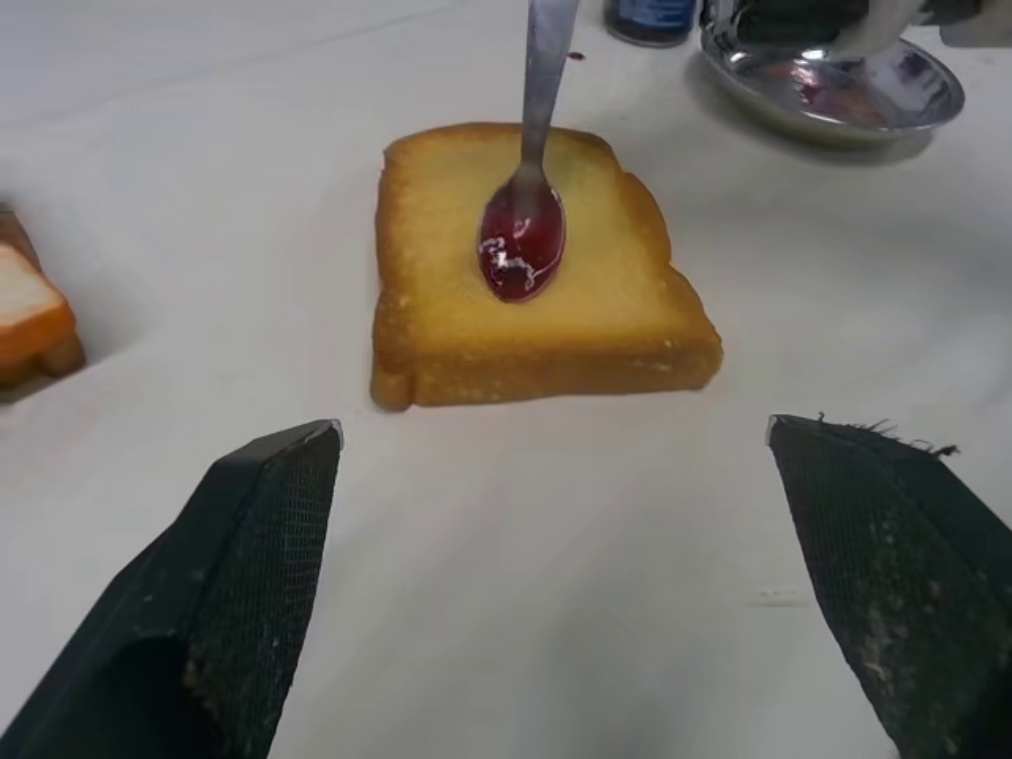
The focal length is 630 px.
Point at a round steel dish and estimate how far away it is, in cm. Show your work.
Pixel: (897, 94)
Opposite edges: (725, 86), (964, 97)
Size in the image = sqrt((964 - 725)^2 + (97 - 86)^2) = 239 px
True size: about 12.1 cm
Depth = focal length * true size / size in the image = 630 * 12.1 / 239 = 31.9 cm
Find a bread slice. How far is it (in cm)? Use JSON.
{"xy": [620, 324], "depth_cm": 21.0}
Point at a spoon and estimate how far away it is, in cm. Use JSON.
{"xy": [522, 233], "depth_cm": 20.5}
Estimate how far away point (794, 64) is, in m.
0.37
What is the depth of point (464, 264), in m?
0.22
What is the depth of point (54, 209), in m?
0.24
